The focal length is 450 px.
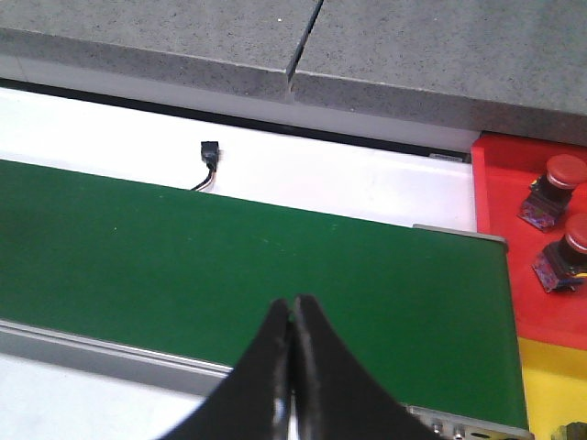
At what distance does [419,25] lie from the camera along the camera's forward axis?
22.03 inches

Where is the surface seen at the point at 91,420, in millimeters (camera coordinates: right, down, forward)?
(-150, 158, 342)

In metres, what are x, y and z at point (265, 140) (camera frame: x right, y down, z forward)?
(-0.031, -0.085, 0.555)

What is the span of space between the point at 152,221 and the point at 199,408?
32.9cm

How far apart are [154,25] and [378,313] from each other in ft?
1.404

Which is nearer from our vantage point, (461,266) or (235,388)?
(235,388)

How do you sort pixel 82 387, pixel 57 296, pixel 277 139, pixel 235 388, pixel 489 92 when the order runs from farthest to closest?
pixel 277 139
pixel 489 92
pixel 82 387
pixel 57 296
pixel 235 388

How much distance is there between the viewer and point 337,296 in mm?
340

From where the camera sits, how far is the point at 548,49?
0.526 m

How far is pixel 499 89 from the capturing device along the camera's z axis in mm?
472

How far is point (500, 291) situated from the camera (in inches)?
13.58

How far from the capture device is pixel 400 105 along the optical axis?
488mm

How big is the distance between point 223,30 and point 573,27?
1.423 ft

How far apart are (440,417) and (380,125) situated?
0.348 meters

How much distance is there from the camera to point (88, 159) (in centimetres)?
52.7

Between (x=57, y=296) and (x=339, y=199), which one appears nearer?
(x=57, y=296)

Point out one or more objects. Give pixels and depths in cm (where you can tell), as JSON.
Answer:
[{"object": "yellow tray", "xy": [550, 385], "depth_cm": 36.6}, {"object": "cable", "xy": [211, 154]}, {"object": "red tray", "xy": [500, 229]}]

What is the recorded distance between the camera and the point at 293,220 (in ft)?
1.264
